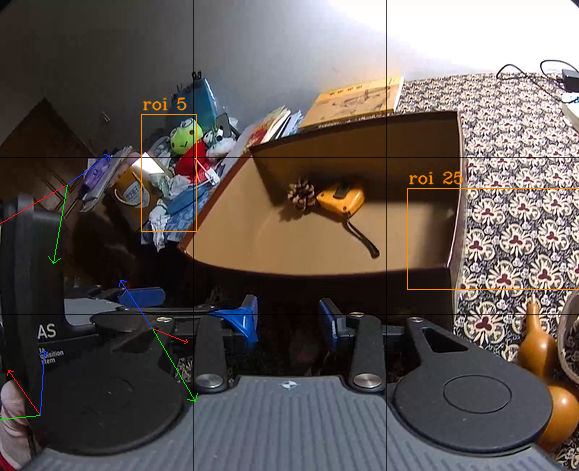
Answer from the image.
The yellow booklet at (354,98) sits 57.5 centimetres from the camera.
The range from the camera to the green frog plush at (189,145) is 82.6 centimetres.
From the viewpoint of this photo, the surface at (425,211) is 29.8 centimetres away.
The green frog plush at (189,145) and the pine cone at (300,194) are 60.7 centimetres apart.
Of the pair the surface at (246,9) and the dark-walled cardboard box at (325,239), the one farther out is the surface at (246,9).
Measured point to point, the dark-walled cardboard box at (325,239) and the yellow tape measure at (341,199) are 5.8 centimetres apart.
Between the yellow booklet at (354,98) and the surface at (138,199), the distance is 72.6 centimetres.
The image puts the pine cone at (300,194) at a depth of 39.4 centimetres.
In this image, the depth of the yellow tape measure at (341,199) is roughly 35.7 centimetres.
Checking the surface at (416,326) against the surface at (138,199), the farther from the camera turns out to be the surface at (138,199).
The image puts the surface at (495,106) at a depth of 33.6 centimetres.
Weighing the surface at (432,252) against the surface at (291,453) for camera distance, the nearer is the surface at (291,453).
